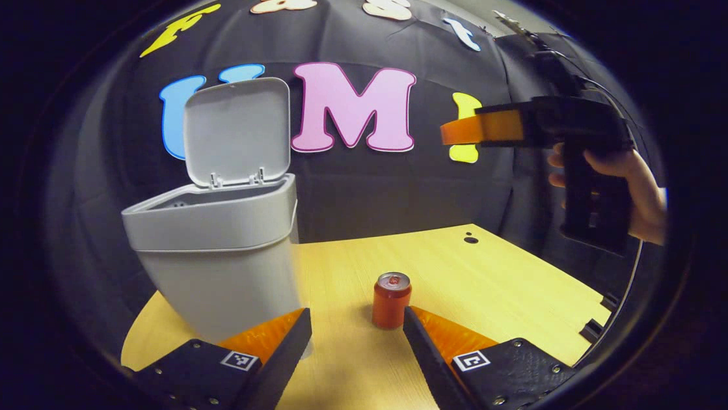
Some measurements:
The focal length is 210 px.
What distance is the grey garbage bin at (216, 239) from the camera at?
~14.4cm
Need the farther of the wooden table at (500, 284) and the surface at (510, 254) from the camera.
The surface at (510, 254)
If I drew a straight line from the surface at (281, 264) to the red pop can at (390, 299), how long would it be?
~19.6cm
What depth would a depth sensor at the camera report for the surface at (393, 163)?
~62.4cm
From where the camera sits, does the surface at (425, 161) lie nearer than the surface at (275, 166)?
No
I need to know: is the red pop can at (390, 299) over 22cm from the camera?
Yes
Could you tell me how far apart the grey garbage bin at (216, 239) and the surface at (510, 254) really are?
~79.2cm
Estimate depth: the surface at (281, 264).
~18.7cm
